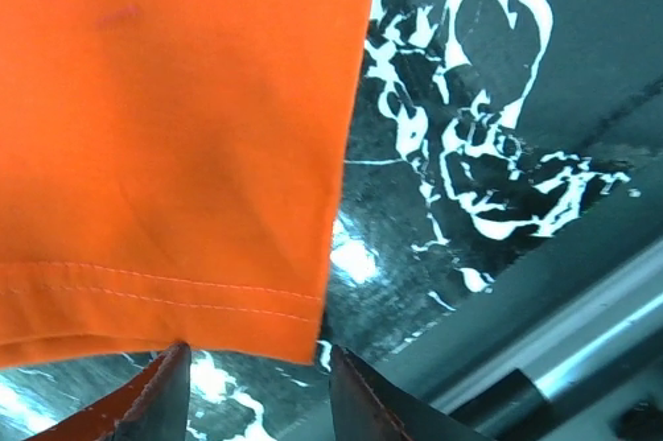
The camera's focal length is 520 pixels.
What's the forward offset of the orange cloth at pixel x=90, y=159 from the fingertips along the tool axis? Reply in plain English.
2.3 cm forward.
Quick one: is the orange cloth leftward of the tool tip?
yes
